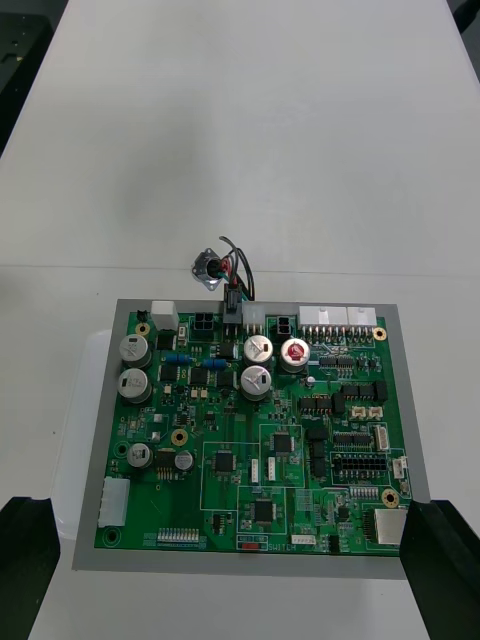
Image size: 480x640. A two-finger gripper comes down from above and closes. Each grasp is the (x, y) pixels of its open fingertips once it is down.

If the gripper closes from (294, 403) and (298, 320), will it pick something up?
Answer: Yes

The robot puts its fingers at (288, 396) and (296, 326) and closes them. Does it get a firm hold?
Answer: Yes

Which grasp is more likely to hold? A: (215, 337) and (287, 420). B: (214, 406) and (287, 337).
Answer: A

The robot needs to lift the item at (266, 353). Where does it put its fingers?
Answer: [[247, 422], [256, 324]]

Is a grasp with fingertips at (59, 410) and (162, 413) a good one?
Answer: No

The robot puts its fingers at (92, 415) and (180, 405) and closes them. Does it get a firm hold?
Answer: No

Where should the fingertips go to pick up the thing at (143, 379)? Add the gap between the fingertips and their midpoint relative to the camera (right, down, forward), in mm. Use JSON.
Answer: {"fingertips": [[85, 394], [187, 382]], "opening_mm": 63, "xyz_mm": [-60, 42, 242]}

